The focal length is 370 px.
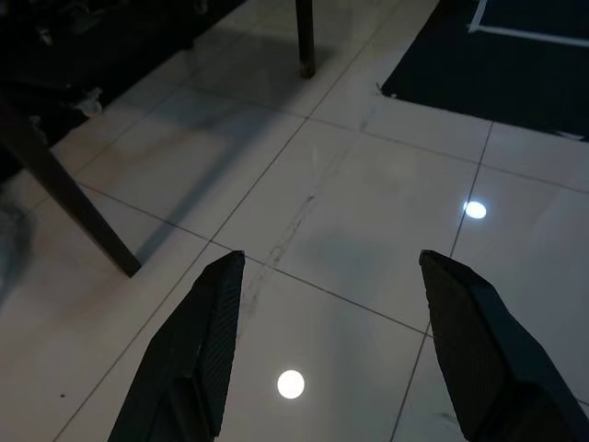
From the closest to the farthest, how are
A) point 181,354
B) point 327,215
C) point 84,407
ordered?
point 181,354 → point 84,407 → point 327,215

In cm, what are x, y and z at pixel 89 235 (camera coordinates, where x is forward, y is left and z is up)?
(79.2, 43.3, -3.6)

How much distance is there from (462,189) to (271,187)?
0.519 m

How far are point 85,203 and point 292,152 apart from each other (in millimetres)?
604

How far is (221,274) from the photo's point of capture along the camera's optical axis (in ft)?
0.296

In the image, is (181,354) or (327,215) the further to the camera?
(327,215)

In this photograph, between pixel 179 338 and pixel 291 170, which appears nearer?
pixel 179 338

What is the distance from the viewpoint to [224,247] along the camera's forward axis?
939 mm

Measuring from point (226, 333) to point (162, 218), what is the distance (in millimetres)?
993

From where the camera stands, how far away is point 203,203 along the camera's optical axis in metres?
1.040

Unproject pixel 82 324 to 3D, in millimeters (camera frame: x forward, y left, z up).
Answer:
(845, 478, -239)

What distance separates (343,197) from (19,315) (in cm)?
83.7

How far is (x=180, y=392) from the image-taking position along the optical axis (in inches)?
2.60

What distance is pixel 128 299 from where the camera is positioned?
87.0 cm

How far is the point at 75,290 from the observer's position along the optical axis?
35.46 inches

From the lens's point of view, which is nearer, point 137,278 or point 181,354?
point 181,354

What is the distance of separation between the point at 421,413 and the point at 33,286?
0.924 metres

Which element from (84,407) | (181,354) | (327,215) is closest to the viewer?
(181,354)

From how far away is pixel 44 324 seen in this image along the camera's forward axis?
85.7cm

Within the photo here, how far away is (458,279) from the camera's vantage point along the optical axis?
0.296 ft

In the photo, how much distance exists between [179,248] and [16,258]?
1.401 ft

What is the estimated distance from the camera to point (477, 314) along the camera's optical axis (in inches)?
3.06

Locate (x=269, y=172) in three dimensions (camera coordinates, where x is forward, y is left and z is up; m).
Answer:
(1.108, 0.076, 0.133)
